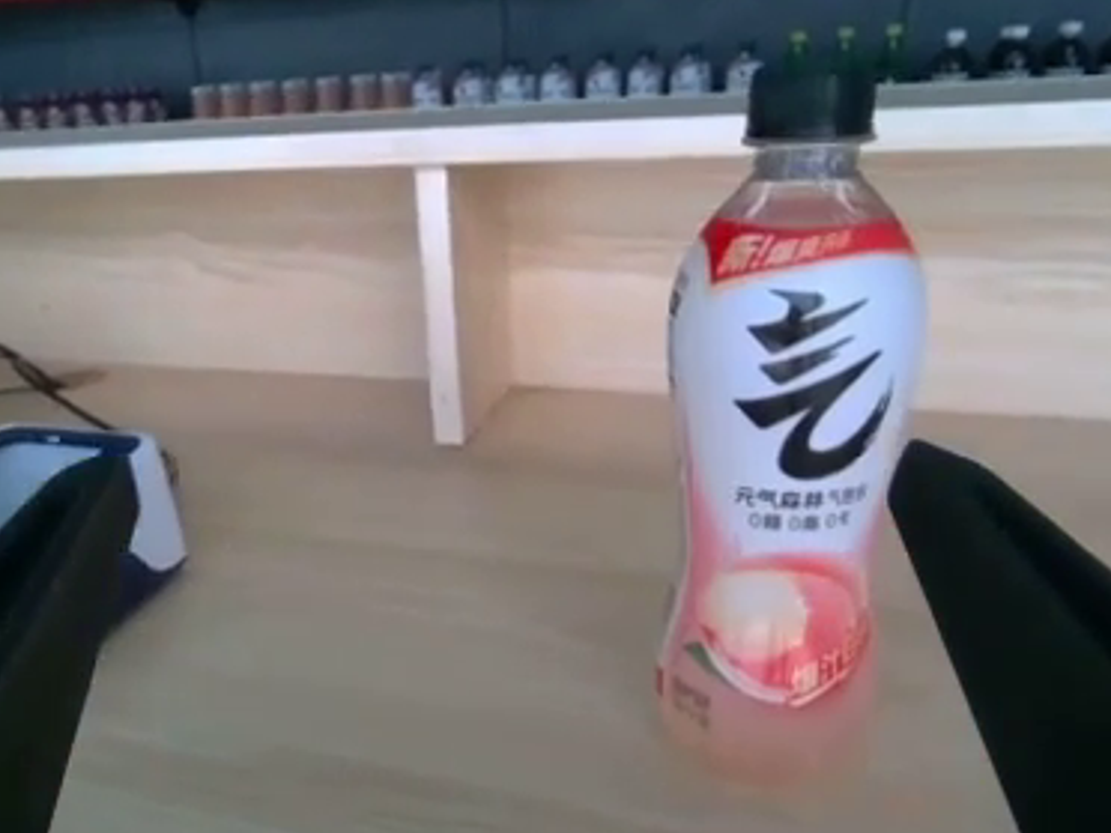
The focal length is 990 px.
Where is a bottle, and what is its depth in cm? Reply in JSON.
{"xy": [795, 309], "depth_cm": 22.6}
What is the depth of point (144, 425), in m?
0.650
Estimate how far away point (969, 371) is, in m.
0.540
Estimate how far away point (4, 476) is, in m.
0.435
